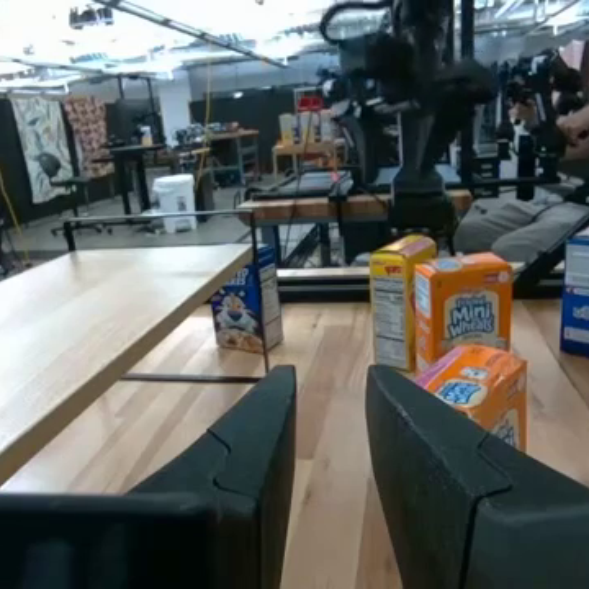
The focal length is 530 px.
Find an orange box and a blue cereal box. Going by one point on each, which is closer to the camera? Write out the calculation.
Orange box: pixel (465, 285), depth ≈ 45.3 cm
Blue cereal box: pixel (246, 319), depth ≈ 61.3 cm
Compare the depths: 45.3 < 61.3
Answer: orange box
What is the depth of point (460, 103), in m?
0.489
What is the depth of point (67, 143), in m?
3.672
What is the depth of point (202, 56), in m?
4.233
